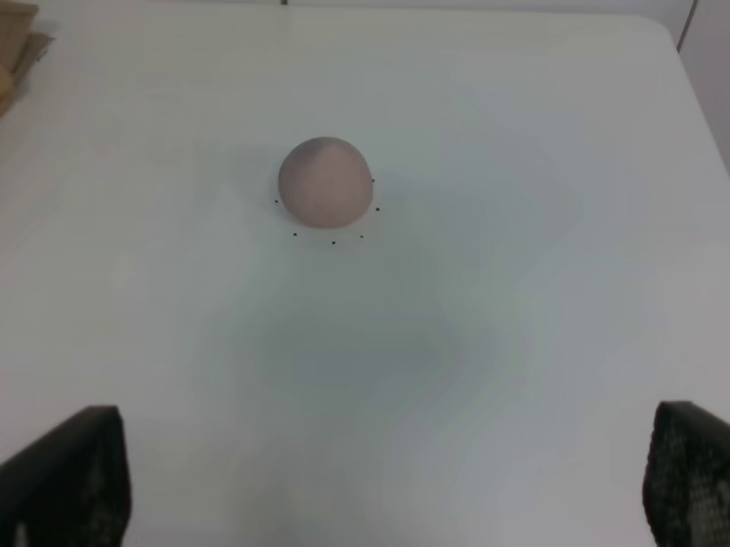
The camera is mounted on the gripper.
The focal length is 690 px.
<question>What's the distance to the peach seen at (327, 179) from the camera position?
A) 47.1 cm
B) 91.7 cm
C) 178.7 cm
D) 24.2 cm</question>
<answer>A</answer>
<question>Could you check if the bag seen at (17, 51) is closer to the camera than 30 cm?
A) Yes
B) No</question>
<answer>B</answer>
<question>depth check: point (510, 467) beyond point (689, 96)?
A) No
B) Yes</question>
<answer>A</answer>
<question>Check whether point (465, 54) lies at a greater depth than point (646, 169).
A) No
B) Yes</question>
<answer>B</answer>
